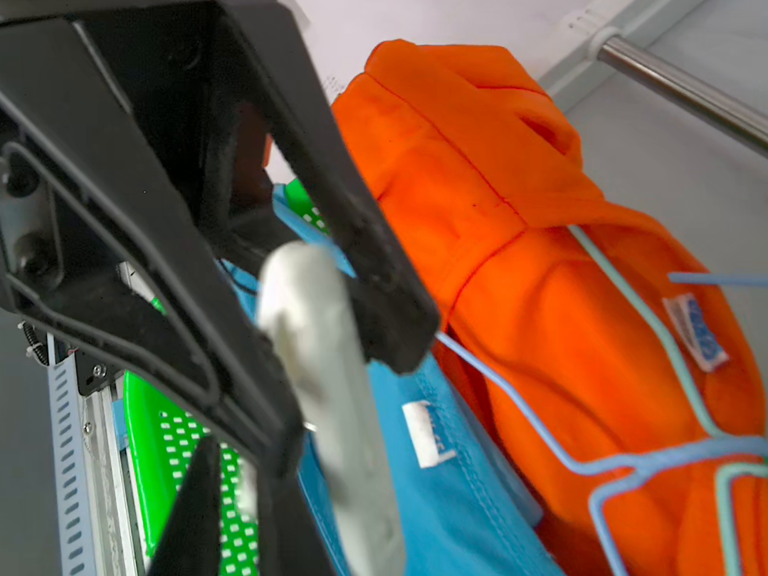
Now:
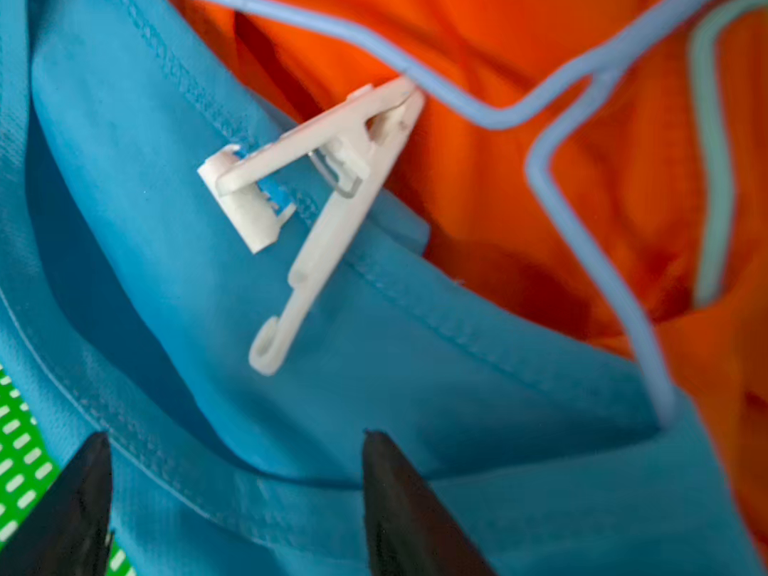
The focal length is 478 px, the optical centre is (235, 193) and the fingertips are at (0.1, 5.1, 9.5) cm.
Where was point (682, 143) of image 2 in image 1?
[712, 537]
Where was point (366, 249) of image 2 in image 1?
[496, 503]
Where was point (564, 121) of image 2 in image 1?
[615, 485]
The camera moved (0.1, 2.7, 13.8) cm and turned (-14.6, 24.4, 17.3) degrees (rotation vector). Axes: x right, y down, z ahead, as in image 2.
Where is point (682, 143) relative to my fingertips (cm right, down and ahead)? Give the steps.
Same point in image 1: (712, 537)
Lens distortion: small
Without the rotation = (712, 537) rotated by (14.6, -24.4, -17.3) degrees = (429, 242)
Disparity in x = 429 - 682 = -253 px
Pixels from centre = 429 - 235 = 194 px
Depth = (focal length * move right - pixels from centre * move ahead) / disparity = (478 * 0.1 - 194 * 13.8) / (-253) = (47.8 - 2677.2) / (-253) = -2629.4 / (-253) = 10.4 cm
Right of the camera = (x - centre x) * depth / focal length = (682 - 235) * 10.4 / 478 = 9.7 cm
Down from the camera = (y - centre y) * depth / focal length = (143 - 193) * 10.4 / 478 = -1.1 cm
Offset = (right, down, depth) - fingertips = (9.7, -1.1, 10.4) - (0.1, 5.1, 9.5) = (9.6, -6.2, 0.9) cm
Would the fingertips close on that exact spot? no
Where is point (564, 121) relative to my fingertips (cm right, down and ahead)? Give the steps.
Same point in image 1: (615, 485)
Lens distortion: small
Without the rotation = (615, 485) rotated by (14.6, -24.4, -17.3) degrees = (373, 234)
Disparity in x = 373 - 564 = -191 px
Pixels from centre = 373 - 235 = 138 px
Depth = (focal length * move right - pixels from centre * move ahead) / disparity = (478 * 0.1 - 138 * 13.8) / (-191) = (47.8 - 1904.4) / (-191) = -1856.6 / (-191) = 9.7 cm
Right of the camera = (x - centre x) * depth / focal length = (564 - 235) * 9.7 / 478 = 6.7 cm
Down from the camera = (y - centre y) * depth / focal length = (121 - 193) * 9.7 / 478 = -1.5 cm
Offset = (right, down, depth) - fingertips = (6.7, -1.5, 9.7) - (0.1, 5.1, 9.5) = (6.6, -6.6, 0.2) cm
Would the fingertips close on that exact spot? no
